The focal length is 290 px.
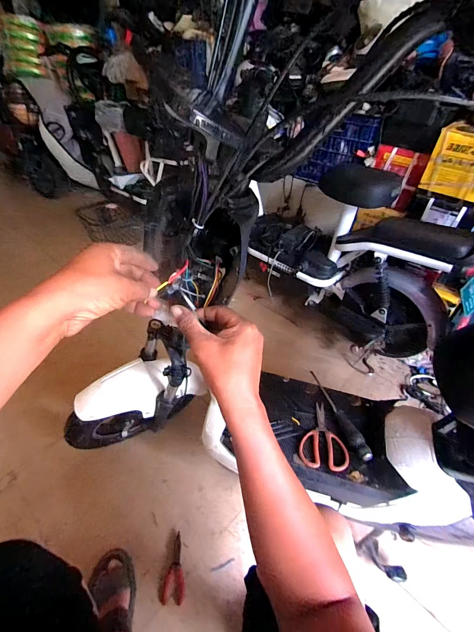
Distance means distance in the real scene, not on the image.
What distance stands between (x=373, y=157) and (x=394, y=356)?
819 mm

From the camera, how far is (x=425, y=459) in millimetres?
590

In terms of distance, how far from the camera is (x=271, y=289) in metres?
1.424

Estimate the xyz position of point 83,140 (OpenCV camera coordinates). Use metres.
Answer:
(-1.164, -1.335, 2.230)

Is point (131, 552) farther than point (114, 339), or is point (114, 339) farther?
point (114, 339)

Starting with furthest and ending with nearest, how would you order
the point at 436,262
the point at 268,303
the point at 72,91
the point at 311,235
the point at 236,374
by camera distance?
the point at 72,91, the point at 268,303, the point at 311,235, the point at 436,262, the point at 236,374

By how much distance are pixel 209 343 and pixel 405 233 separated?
0.936 metres

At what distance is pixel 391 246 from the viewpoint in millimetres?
1023

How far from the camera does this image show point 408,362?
1.312 meters

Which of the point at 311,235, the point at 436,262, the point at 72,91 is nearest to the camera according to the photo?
the point at 436,262

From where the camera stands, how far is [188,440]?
38.48 inches

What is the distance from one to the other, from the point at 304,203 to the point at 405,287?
0.630 meters

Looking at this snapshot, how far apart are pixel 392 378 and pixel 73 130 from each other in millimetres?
2671

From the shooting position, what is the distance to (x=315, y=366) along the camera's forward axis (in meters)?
1.319

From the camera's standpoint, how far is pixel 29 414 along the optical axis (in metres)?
1.048

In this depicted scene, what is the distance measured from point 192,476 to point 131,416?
28.0 centimetres

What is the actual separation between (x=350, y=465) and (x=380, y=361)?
84.0 centimetres

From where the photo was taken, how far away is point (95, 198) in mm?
2535

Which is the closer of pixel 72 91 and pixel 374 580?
pixel 374 580

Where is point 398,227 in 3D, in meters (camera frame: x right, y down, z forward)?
(0.552, -0.303, 1.002)

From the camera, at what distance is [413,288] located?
1103 mm

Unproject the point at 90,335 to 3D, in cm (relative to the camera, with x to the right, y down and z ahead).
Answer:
(-61.7, 8.3, 123.4)

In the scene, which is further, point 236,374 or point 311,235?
point 311,235
